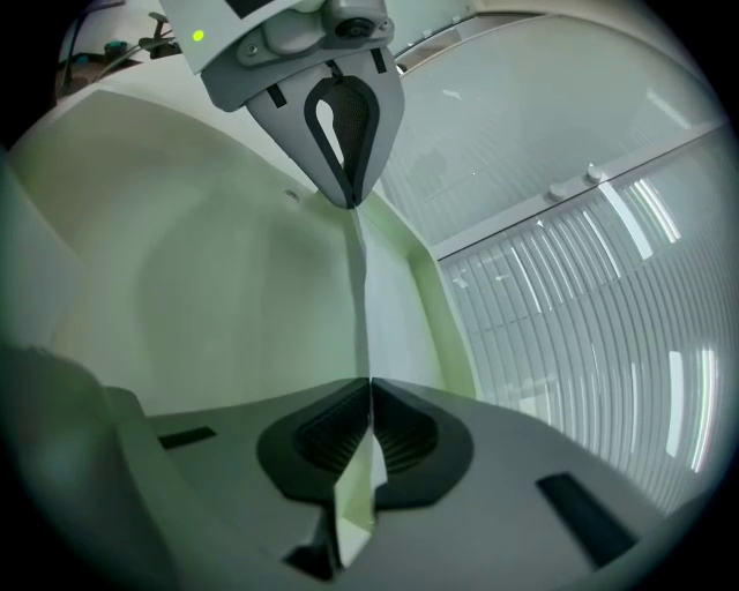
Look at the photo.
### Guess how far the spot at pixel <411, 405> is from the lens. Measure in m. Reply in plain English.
From where the picture was taken, the spot at pixel <411, 405> is about 0.071 m away.

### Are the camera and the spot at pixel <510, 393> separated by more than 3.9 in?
Yes

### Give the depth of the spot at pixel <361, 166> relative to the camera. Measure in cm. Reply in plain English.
From where the picture was taken, the spot at pixel <361, 166> is about 10.9 cm away.

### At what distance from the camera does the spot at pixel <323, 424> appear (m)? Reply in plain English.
From where the picture was taken, the spot at pixel <323, 424> is about 0.061 m away.

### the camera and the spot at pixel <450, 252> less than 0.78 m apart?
Yes

